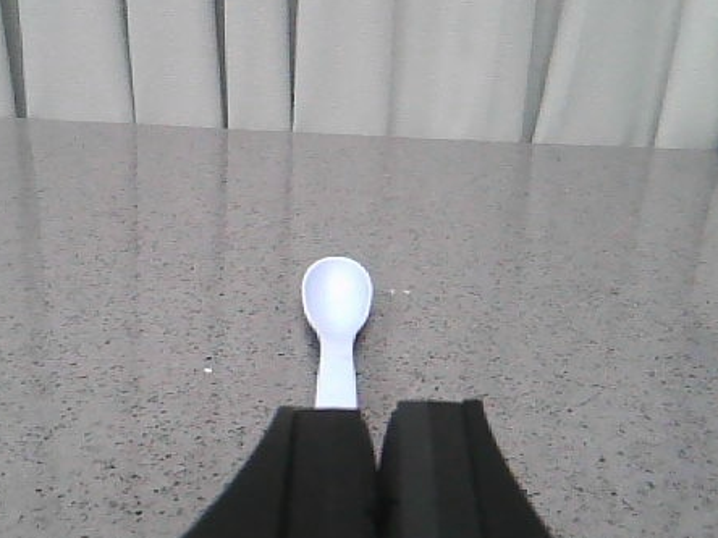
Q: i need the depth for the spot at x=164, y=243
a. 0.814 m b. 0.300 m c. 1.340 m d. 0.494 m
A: d
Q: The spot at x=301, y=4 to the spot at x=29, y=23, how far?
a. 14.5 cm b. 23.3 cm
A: b
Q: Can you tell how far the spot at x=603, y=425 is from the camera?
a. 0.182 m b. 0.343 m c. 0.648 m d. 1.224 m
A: b
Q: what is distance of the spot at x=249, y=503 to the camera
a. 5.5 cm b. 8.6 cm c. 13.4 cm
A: b
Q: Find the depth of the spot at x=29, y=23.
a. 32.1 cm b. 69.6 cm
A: b
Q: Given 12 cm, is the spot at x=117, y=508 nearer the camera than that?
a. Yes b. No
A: b
